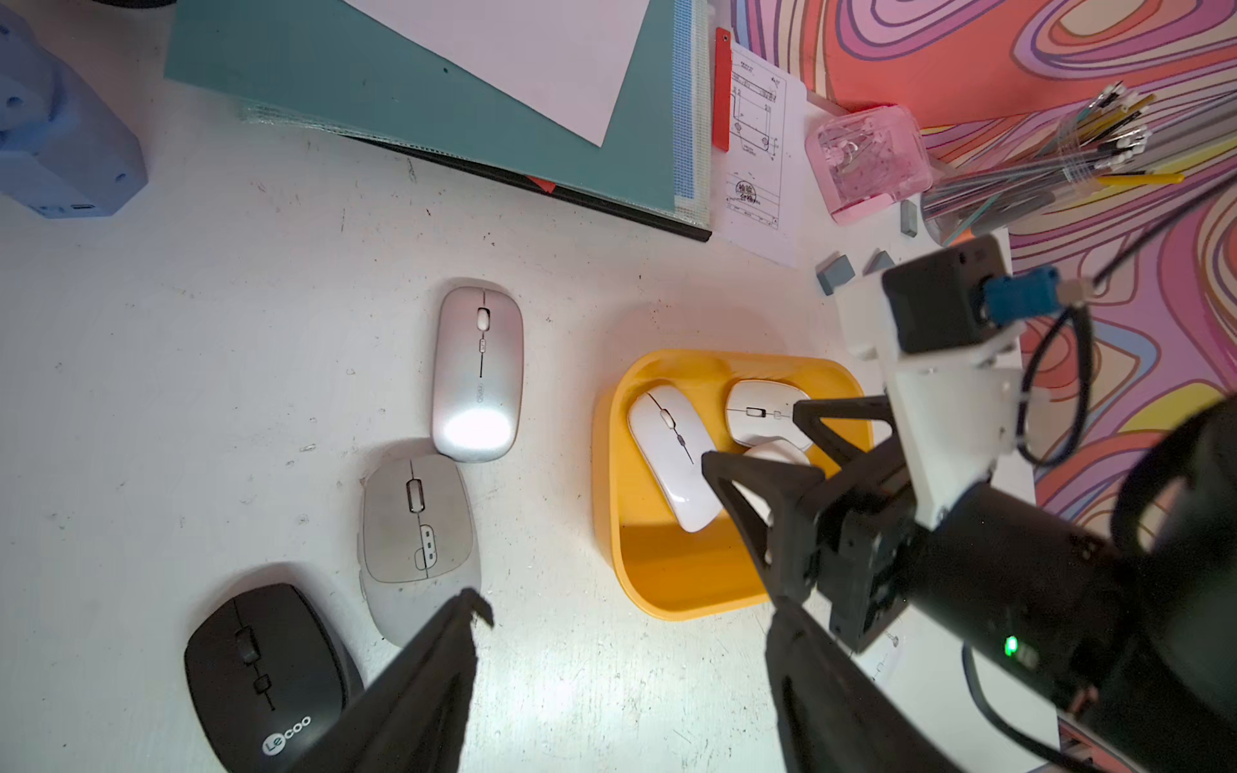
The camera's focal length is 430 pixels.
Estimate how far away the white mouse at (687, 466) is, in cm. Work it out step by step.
Actual size ≈ 10.5 cm
Edges: (647, 392), (715, 517)
Size in the image = √((715 - 647)² + (517 - 392)²) = 142 px
Depth = focal length × actual size / size in the image = 430 × 10.5 / 142 = 31.8 cm
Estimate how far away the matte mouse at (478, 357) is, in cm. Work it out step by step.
Actual size ≈ 10.9 cm
Edges: (473, 461), (483, 288)
Size in the image = √((483 - 473)² + (461 - 288)²) = 173 px
Depth = focal length × actual size / size in the image = 430 × 10.9 / 173 = 27.1 cm
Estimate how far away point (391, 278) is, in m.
0.29
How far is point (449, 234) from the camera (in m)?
0.31
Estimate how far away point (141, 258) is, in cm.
23.6
